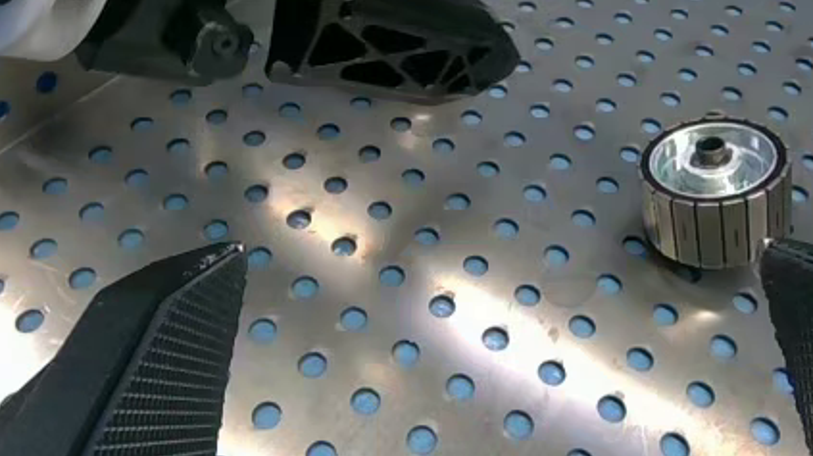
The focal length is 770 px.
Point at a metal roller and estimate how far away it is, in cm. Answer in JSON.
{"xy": [715, 174], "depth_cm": 19.4}
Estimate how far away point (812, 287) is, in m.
0.090
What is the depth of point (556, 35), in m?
0.275
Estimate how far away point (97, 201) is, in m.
0.214
